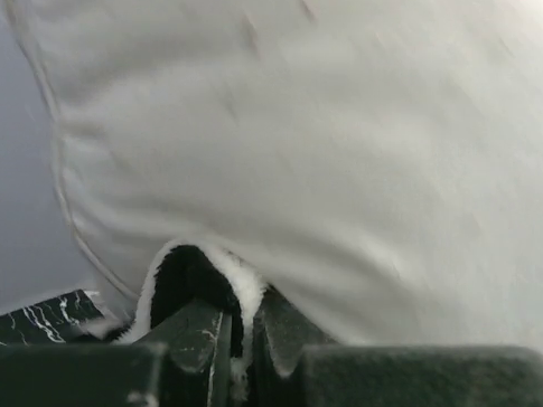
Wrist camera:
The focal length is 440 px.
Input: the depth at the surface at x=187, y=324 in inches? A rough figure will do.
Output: 3
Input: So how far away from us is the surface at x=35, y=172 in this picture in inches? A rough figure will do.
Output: 21
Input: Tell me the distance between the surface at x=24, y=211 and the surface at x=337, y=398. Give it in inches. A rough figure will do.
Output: 24
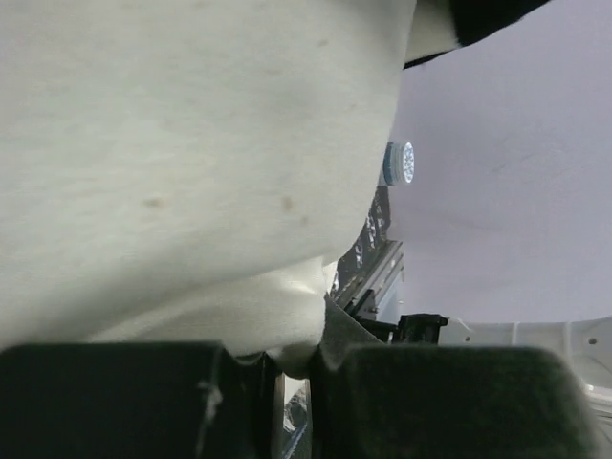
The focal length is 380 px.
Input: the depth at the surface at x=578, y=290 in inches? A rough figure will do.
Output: 26
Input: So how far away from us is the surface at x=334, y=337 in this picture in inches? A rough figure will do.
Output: 3
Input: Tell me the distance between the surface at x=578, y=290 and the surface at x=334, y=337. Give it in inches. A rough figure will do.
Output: 30
